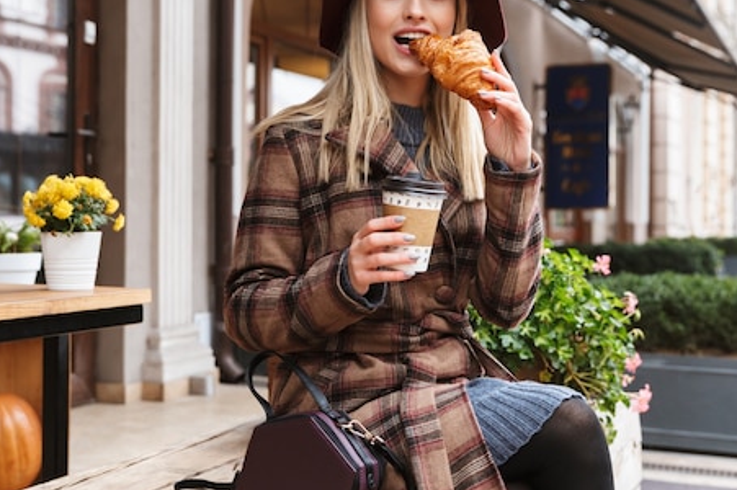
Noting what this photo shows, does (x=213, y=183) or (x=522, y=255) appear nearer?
(x=522, y=255)

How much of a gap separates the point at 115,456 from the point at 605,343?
2.57 metres

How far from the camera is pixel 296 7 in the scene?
32.5 ft

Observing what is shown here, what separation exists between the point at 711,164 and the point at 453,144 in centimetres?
2945

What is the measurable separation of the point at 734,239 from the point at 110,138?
51.5 feet

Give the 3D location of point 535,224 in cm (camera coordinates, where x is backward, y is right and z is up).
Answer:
(-216, 35, 4)

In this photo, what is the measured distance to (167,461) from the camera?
275 centimetres

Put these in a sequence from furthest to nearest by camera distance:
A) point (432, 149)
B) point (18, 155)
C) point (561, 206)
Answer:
point (561, 206) > point (18, 155) > point (432, 149)

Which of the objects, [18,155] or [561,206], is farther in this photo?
[561,206]

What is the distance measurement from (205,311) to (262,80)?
2.83 meters

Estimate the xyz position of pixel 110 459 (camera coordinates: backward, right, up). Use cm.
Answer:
(-501, -124, -103)

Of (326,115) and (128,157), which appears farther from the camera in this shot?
(128,157)

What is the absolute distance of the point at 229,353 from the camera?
7.39m

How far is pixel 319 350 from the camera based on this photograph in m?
2.08

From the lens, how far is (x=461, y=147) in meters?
2.23

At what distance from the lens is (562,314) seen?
12.0 feet

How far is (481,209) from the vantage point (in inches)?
86.6

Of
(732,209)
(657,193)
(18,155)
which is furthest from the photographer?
(732,209)

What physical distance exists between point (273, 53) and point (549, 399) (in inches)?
315

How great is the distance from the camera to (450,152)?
2.24 meters

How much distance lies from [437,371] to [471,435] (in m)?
0.18

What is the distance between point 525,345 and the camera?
12.2ft

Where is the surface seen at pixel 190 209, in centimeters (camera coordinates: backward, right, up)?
(-690, -118, 23)
